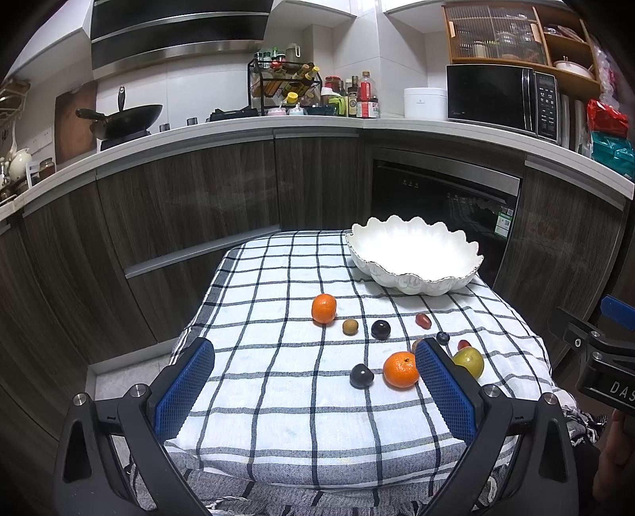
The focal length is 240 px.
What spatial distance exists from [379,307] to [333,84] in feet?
3.930

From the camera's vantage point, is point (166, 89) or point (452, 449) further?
point (166, 89)

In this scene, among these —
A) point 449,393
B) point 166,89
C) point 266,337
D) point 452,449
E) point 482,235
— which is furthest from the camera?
point 166,89

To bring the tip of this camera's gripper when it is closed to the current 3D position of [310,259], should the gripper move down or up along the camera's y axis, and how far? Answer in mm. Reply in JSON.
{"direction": "up", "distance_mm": 58}

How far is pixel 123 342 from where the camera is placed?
0.703m

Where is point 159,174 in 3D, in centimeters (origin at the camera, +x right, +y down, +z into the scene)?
(-45.8, -28.5, 57.6)

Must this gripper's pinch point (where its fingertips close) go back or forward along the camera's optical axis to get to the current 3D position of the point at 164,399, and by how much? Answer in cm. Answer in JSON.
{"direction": "back", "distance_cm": 6.8}

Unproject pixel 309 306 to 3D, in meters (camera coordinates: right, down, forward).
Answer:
(-0.007, 0.061, 0.405)

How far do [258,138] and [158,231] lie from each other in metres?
0.434

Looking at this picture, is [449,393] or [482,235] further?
[482,235]

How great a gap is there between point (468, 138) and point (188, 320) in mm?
1126

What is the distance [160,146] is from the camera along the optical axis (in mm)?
536

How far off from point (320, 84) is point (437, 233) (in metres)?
1.039

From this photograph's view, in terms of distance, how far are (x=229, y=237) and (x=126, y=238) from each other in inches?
14.32

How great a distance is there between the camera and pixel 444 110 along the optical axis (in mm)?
728

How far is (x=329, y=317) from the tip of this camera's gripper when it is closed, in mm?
230

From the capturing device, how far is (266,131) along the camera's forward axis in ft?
2.263

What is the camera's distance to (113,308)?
0.636 meters

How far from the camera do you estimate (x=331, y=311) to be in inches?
13.96

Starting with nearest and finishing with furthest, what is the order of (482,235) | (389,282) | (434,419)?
1. (434,419)
2. (389,282)
3. (482,235)

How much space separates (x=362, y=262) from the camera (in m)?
0.422

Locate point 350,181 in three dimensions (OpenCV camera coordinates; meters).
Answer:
(0.148, -0.362, 0.947)

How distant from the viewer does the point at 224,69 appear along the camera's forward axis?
88.9cm

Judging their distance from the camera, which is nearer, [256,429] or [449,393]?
[449,393]

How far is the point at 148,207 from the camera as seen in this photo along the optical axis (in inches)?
23.60

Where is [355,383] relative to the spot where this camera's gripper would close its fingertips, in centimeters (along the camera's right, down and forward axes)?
(4.8, 9.7, 13.0)

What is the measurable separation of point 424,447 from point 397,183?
849 millimetres
